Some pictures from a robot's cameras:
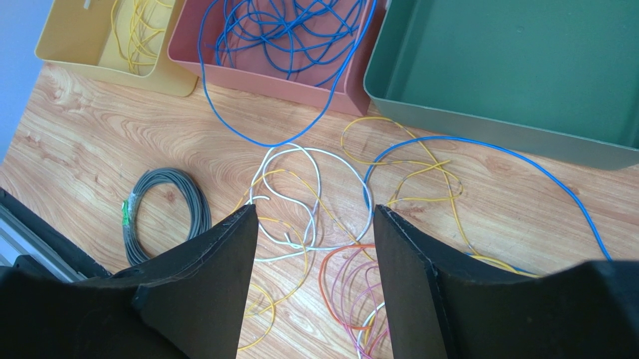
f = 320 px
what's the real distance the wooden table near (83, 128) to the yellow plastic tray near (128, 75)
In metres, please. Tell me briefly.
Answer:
Best guess: 0.165 meters.
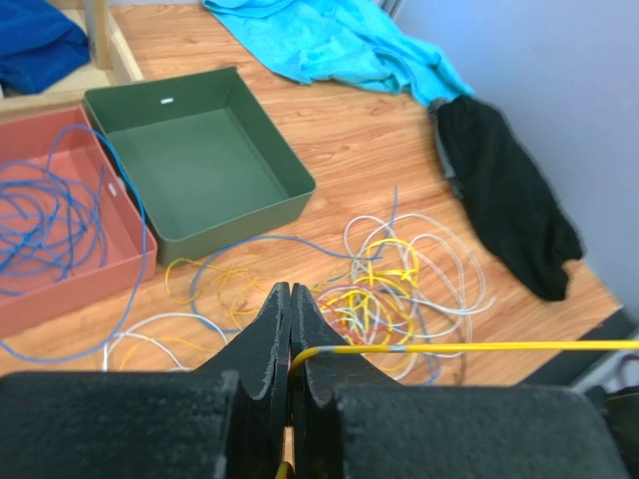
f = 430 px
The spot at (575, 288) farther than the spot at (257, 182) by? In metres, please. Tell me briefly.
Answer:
Roughly 0.099 meters.
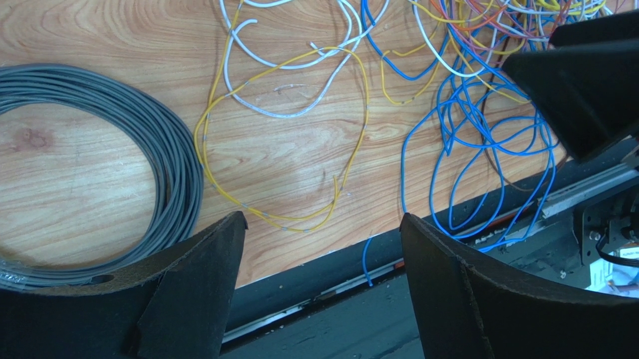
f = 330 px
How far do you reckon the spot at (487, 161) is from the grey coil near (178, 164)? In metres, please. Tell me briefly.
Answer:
~0.243 meters
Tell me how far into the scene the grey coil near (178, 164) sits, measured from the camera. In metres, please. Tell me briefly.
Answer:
I'd say 0.174 meters.
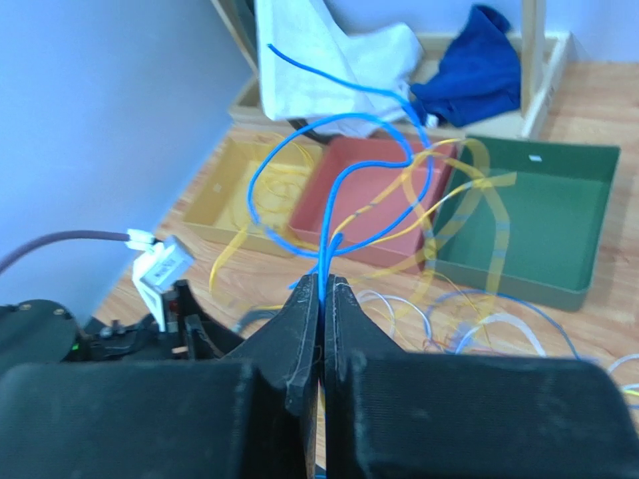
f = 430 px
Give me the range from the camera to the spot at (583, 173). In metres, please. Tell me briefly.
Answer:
Somewhere near 0.552 meters.
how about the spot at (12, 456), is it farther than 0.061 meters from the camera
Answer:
No.
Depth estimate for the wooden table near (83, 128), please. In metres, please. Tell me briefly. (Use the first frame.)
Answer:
Approximately 0.438 meters.
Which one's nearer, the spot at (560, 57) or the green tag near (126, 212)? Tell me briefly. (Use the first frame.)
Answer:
The spot at (560, 57), it seems.
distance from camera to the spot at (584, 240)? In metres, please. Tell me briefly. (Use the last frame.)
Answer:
It's about 0.518 meters away.
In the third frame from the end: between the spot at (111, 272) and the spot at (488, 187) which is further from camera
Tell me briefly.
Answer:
I think the spot at (488, 187).
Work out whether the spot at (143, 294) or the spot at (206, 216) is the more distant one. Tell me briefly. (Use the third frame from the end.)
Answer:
That's the spot at (206, 216).
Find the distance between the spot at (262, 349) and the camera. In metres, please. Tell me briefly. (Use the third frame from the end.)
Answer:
It's about 0.089 meters away.
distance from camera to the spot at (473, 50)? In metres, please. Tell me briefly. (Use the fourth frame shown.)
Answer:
0.679 meters from the camera.
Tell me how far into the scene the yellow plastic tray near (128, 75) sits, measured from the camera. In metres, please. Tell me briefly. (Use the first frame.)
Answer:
The camera is 0.335 meters from the yellow plastic tray near (128, 75).
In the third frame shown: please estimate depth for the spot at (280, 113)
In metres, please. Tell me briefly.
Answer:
About 0.201 meters from the camera.
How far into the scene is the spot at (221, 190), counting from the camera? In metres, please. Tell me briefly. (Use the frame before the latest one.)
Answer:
It's about 0.195 meters away.
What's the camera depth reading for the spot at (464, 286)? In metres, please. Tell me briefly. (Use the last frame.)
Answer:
It's 0.545 meters away.
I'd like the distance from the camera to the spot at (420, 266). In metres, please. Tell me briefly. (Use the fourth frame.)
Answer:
Looks like 0.551 meters.
